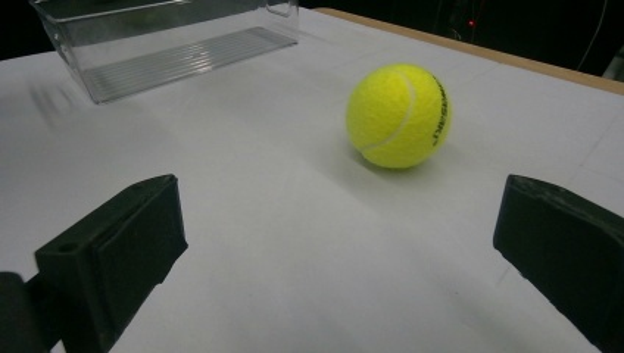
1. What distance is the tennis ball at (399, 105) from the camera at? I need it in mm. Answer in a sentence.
The tennis ball at (399, 105) is at a depth of 178 mm.
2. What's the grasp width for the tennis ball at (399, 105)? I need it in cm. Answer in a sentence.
A grasp on the tennis ball at (399, 105) requires a jaw opening of about 6.0 cm.
